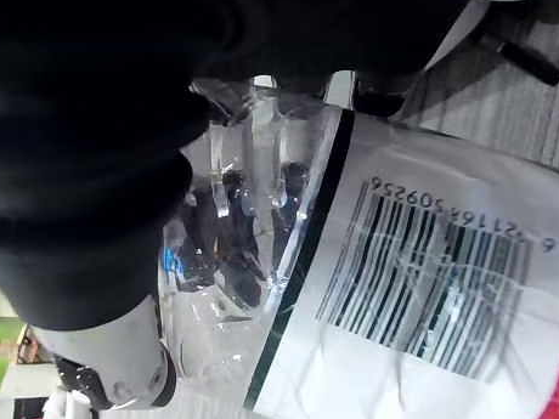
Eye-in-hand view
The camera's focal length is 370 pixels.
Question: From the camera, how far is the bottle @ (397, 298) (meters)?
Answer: 0.077 meters

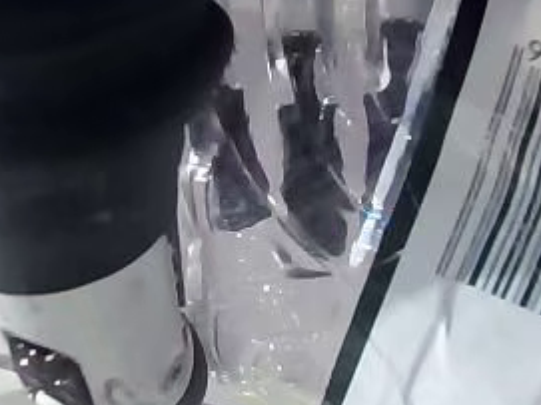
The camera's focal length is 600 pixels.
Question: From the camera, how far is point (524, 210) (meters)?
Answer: 0.073 meters

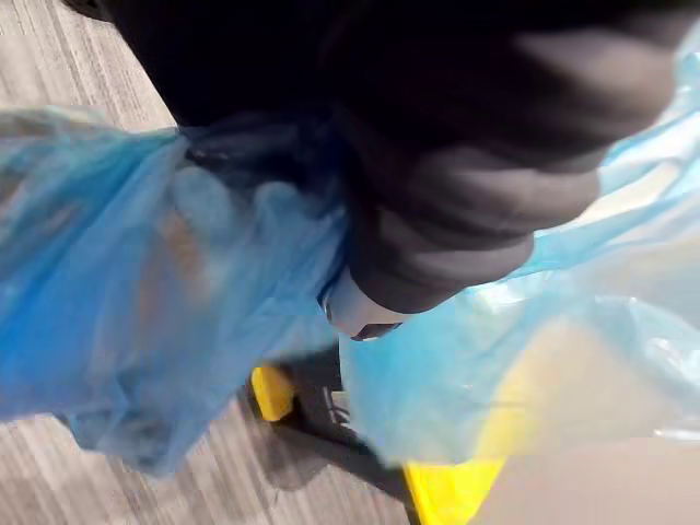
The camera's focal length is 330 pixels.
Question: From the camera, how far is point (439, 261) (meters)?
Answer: 0.073 meters

